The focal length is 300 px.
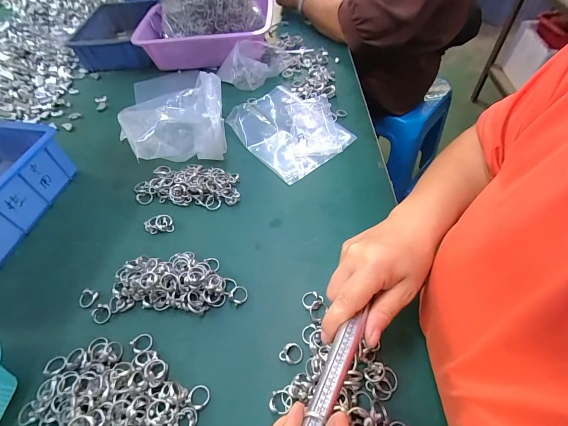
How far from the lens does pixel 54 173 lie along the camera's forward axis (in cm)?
48.7

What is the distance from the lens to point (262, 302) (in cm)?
36.2

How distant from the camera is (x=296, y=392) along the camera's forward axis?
0.955 feet

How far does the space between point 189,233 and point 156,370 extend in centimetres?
17.9

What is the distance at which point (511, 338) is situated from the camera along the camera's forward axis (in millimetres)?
186

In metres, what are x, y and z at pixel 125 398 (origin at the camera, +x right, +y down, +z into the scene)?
(-0.153, 0.179, 0.292)

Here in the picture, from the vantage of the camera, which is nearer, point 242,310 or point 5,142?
point 242,310

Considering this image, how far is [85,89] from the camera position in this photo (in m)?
0.707

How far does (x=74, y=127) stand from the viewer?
62.3 centimetres

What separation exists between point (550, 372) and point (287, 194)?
0.354 meters

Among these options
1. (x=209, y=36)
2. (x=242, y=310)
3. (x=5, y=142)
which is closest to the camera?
(x=242, y=310)

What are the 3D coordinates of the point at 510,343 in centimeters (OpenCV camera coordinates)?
(13.9, 8.0, 18.6)

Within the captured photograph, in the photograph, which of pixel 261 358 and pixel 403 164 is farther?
pixel 403 164

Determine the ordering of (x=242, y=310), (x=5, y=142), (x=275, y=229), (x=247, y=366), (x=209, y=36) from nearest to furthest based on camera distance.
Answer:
(x=247, y=366) < (x=242, y=310) < (x=275, y=229) < (x=5, y=142) < (x=209, y=36)

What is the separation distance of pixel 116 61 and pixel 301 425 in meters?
0.839

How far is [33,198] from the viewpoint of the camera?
45.6 centimetres

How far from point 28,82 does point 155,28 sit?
308 millimetres

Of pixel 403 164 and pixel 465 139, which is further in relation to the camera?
pixel 403 164

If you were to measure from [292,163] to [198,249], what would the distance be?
0.679 ft

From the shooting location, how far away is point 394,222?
29.2 cm

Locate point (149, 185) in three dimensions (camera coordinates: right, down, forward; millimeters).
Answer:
(-216, -45, 486)

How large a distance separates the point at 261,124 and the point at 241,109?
0.150 feet

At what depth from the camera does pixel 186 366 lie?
1.062ft
